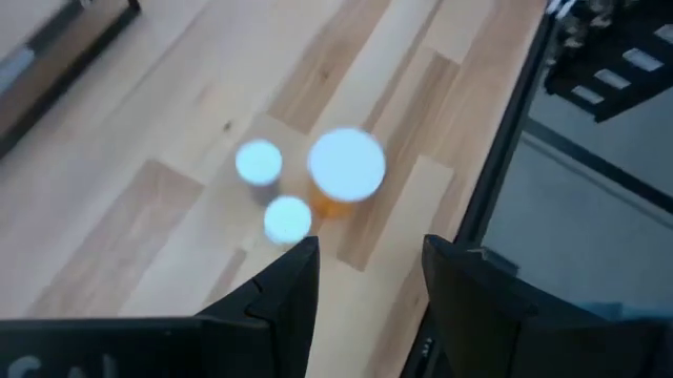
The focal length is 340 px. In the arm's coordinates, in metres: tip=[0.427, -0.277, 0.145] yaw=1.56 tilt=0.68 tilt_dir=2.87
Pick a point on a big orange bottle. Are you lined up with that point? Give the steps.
Big orange bottle: at (344, 167)
Going straight down, the gripper lands at: (314, 278)
Offset right in the image ≈ 0.007 m
Offset up in the image ≈ 0.059 m
Image right, in the arm's axes = (cos(yaw), sin(yaw)) = (cos(1.56), sin(1.56)) = (0.011, 1.000)
Image up, in the arm's axes = (-sin(yaw), cos(yaw)) = (-1.000, 0.011)
Move = offset right × image right + offset up × image up = 0.007 × (0.011, 1.000) + 0.059 × (-1.000, 0.011) = (-0.059, 0.008) m
Target = tip + move = (0.427, -0.277) + (-0.059, 0.008) = (0.368, -0.269) m
Length of the move = √((-0.059)² + 0.008²) = 0.060 m
Lined up (within 0.02 m)? 0.060 ≥ 0.02, so no
